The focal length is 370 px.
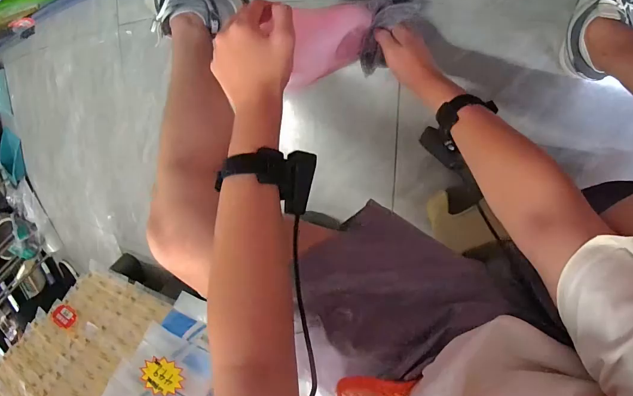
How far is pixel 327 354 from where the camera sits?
43.2 cm

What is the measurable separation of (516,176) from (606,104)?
371 mm

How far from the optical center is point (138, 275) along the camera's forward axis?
1.14 meters

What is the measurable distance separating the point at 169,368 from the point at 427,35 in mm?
938

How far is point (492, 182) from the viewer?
0.38m

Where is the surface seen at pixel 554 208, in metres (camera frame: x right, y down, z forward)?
(0.221, 0.011, 0.293)

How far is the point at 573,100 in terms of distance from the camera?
514 mm

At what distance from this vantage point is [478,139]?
396 millimetres

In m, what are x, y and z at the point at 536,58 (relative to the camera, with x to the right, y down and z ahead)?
(0.364, -0.243, 0.511)

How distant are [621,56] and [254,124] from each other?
1.402 ft

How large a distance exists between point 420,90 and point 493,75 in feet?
0.65

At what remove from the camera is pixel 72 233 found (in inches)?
60.24

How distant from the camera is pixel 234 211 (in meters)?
0.33

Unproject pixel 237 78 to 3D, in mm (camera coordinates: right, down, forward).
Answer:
(-87, -124, 371)

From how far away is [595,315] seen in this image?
19.9 centimetres

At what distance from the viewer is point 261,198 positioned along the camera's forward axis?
347mm
